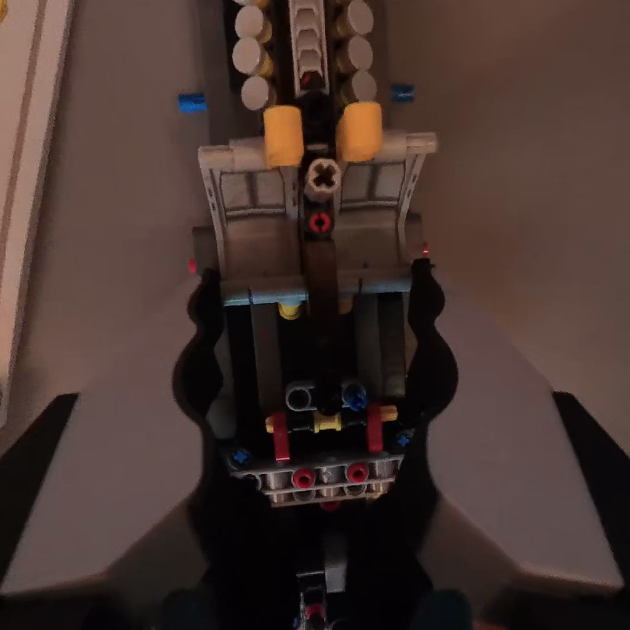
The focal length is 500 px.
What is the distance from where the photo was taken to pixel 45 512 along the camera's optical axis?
70 mm

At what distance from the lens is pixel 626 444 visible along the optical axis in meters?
0.176

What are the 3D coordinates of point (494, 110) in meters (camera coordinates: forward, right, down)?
(0.163, 0.059, -0.065)

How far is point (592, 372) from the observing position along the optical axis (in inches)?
6.81

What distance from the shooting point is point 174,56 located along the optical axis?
15.6 cm

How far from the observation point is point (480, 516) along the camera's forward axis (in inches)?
2.70

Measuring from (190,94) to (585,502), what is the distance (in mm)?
147

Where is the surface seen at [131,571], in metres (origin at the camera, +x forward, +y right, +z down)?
(0.062, -0.023, 0.033)

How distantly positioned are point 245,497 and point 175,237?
0.276ft

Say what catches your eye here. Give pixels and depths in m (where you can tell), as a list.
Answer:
- lego chassis [309,140]
- grey table [626,127]: 0.165 m

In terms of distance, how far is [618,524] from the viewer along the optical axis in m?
0.068

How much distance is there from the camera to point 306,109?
12.0cm

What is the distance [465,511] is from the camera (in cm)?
6.9
